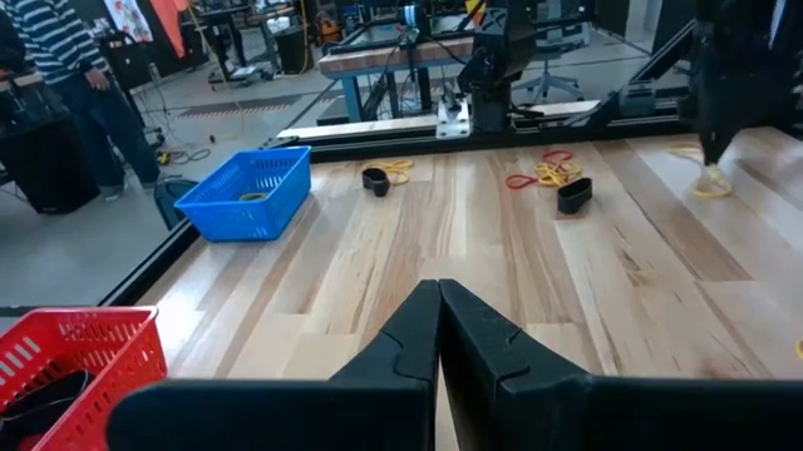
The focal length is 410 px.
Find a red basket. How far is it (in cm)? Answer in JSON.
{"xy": [102, 338], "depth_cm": 30.3}
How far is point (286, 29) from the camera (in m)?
5.262
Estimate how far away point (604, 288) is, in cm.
32.4
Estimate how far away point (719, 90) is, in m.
0.369
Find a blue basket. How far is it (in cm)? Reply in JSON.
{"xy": [260, 171], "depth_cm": 56.4}
